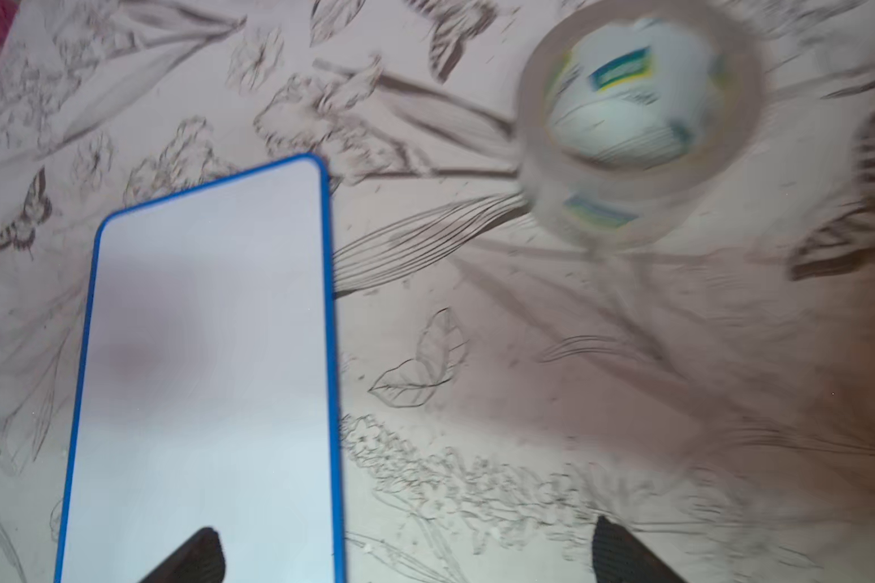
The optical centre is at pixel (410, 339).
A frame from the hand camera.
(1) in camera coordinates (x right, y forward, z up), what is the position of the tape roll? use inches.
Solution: (5.0, 8.0, 4.9)
